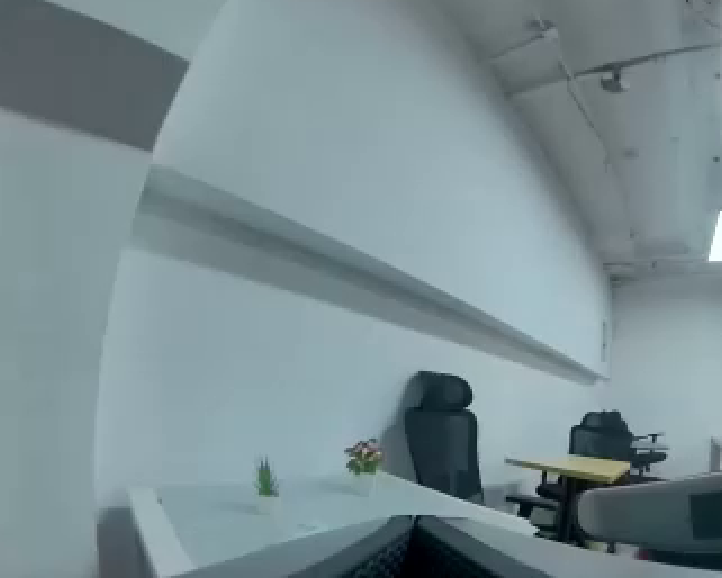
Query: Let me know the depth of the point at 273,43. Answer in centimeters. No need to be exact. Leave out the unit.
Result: 91
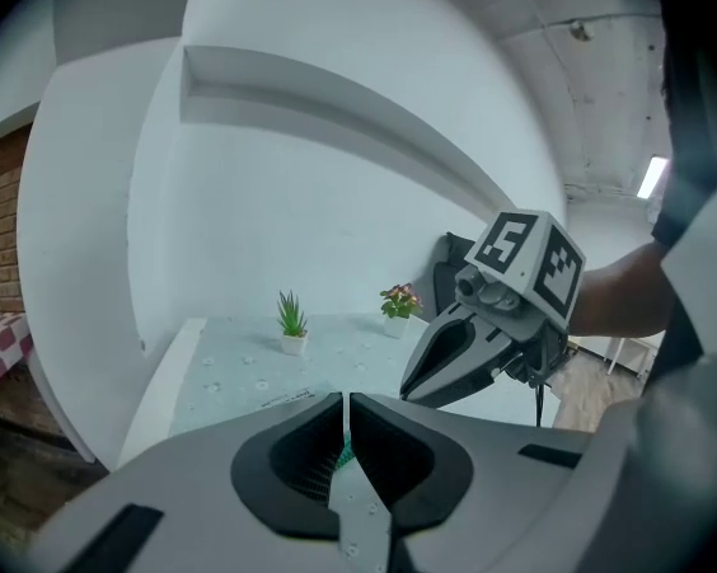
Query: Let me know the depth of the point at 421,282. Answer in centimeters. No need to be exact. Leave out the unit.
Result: 93
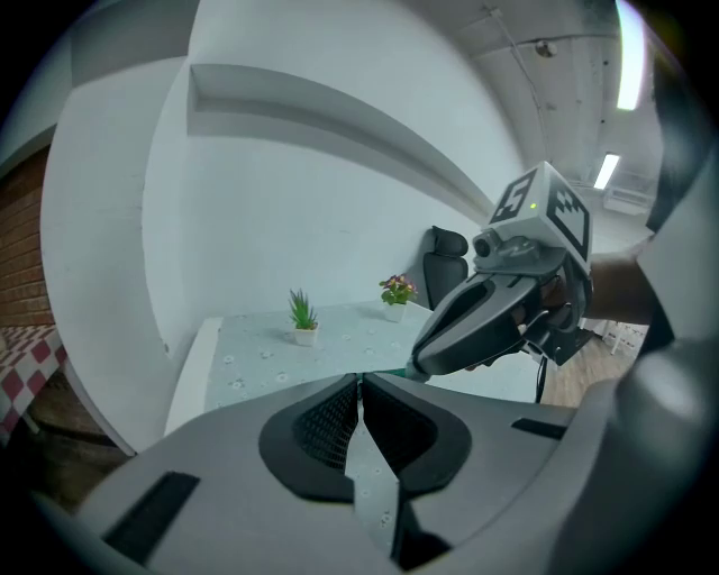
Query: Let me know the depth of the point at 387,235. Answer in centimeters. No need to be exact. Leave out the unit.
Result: 76
